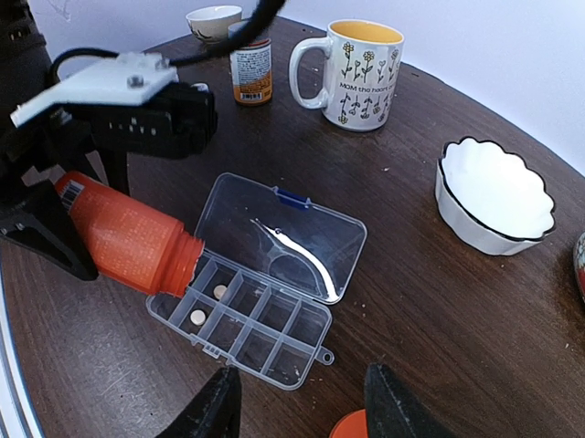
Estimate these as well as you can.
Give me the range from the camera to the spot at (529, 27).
32.3 centimetres
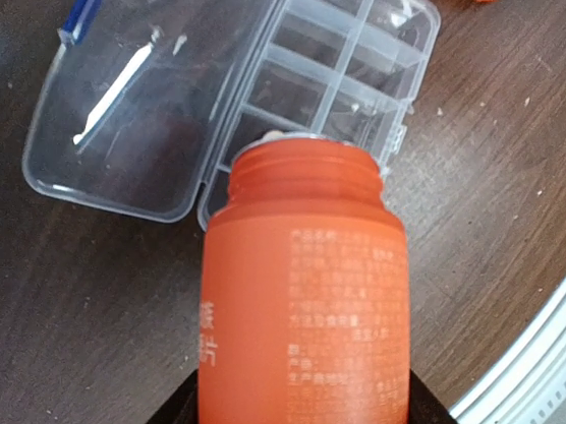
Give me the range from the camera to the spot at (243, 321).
6.5 centimetres
